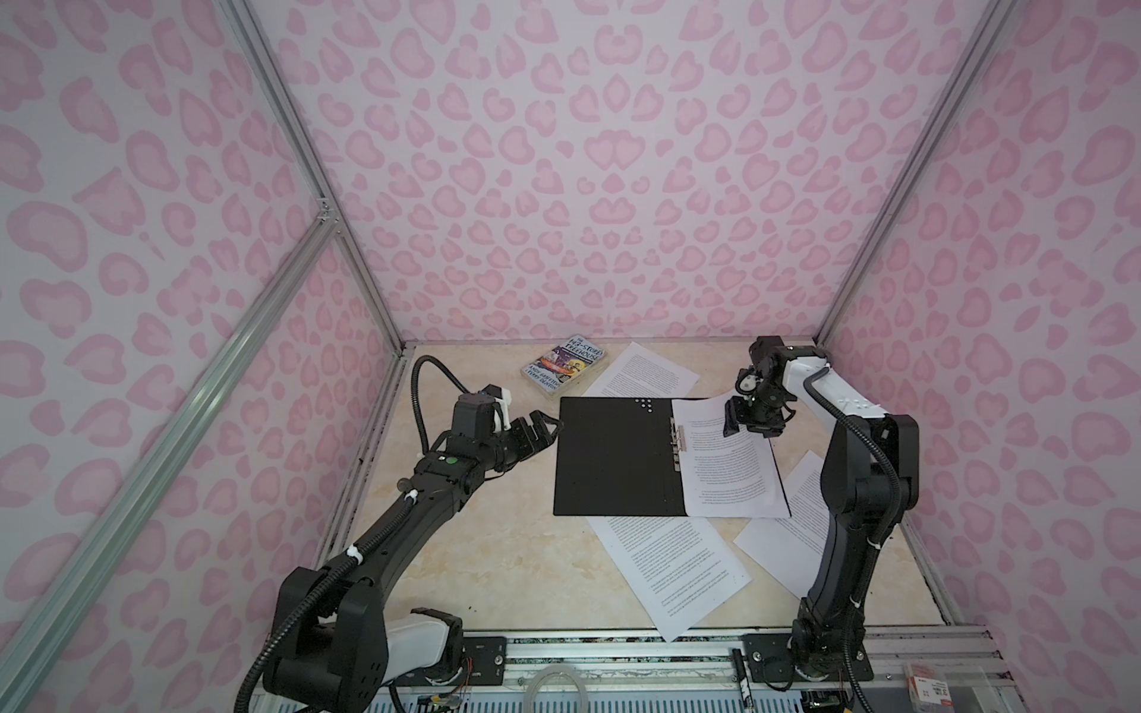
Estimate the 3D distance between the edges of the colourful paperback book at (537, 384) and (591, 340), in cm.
19.8
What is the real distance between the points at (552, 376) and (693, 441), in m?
0.380
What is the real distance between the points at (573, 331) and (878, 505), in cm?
85.2
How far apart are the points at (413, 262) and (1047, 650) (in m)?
1.376
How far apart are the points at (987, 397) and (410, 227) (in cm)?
117.8
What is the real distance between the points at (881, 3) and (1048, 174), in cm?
37.3
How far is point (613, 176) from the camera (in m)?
0.933
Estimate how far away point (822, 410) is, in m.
0.636
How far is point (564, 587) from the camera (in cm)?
83.2
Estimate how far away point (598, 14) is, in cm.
73.6
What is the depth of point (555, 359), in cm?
116.6
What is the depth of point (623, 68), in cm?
79.0
